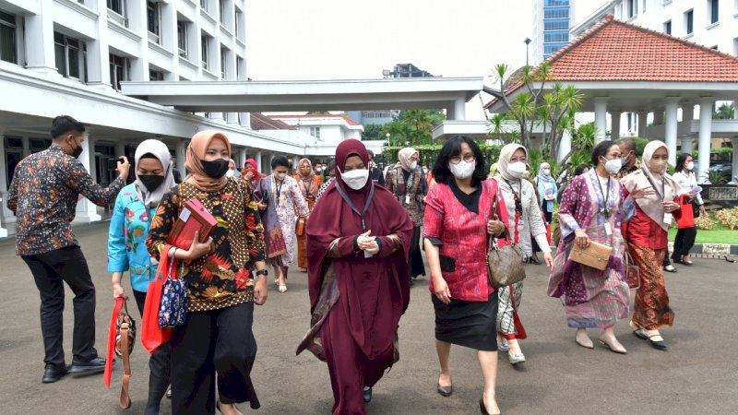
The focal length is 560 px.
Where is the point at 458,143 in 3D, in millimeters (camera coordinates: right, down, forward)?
(608, -434, 3809)

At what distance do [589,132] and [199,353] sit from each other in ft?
42.3

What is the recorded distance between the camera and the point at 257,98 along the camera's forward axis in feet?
75.4

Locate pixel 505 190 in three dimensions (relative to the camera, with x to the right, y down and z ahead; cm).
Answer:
(115, -14, 472)

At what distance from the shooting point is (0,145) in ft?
58.0

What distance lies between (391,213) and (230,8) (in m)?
36.5

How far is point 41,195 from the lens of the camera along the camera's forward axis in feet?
14.0

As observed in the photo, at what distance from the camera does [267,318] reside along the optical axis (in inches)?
241

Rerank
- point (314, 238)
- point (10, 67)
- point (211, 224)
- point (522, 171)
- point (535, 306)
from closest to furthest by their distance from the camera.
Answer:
point (211, 224) < point (314, 238) < point (522, 171) < point (535, 306) < point (10, 67)

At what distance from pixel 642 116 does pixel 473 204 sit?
22.3 meters

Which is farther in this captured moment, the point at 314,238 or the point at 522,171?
the point at 522,171

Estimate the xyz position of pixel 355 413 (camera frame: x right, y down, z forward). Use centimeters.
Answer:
(-8, 122, 334)

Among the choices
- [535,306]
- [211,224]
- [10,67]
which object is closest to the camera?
[211,224]

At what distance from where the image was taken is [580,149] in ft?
48.1

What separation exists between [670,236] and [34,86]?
1526cm

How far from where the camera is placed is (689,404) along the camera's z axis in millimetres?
3738

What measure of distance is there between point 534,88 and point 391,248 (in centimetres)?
1546

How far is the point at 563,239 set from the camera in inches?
197

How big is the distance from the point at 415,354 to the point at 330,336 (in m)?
1.57

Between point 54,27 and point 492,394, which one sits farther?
point 54,27

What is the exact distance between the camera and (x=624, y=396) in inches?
153

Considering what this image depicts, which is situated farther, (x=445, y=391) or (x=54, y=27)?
(x=54, y=27)

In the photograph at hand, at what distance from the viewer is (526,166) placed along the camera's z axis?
473 centimetres
